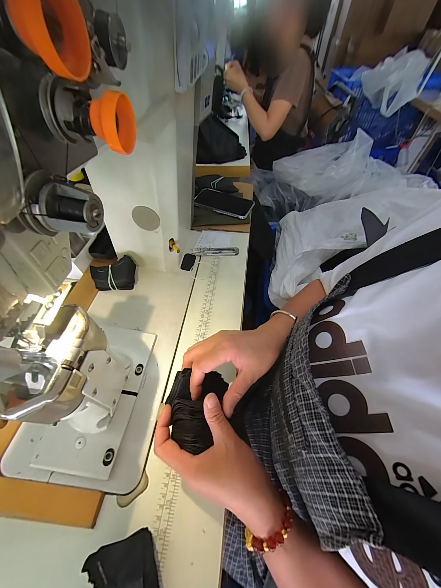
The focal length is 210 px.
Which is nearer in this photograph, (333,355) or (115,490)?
(333,355)

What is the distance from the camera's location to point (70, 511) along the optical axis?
0.831ft

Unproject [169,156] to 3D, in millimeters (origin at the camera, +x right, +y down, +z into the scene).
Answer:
(-72, -197, 302)

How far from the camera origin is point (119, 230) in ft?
1.276

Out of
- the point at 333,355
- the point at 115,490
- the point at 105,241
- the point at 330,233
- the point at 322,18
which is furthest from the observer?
the point at 322,18

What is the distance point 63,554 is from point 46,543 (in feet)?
0.082

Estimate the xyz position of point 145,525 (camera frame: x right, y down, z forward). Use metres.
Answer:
(-0.089, 0.274, 0.249)

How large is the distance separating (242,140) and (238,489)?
43.22 inches

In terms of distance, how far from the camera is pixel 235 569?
35.7cm

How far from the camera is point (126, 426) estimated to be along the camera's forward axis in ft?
0.992

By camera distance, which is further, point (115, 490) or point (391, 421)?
point (115, 490)

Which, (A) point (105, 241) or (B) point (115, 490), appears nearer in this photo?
(B) point (115, 490)

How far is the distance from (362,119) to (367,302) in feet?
6.846

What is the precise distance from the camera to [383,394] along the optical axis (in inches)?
6.79

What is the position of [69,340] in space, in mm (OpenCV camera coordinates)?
(-136, 42, 190)

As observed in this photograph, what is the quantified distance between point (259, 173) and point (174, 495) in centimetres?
121.3

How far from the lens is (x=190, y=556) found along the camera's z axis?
23.7cm

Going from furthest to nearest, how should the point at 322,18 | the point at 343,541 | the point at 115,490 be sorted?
1. the point at 322,18
2. the point at 115,490
3. the point at 343,541

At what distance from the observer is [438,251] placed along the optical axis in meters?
0.190

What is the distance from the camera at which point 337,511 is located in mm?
158

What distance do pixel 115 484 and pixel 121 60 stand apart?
1.361 feet

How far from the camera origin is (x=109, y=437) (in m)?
0.288

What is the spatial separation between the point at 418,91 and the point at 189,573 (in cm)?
231.4
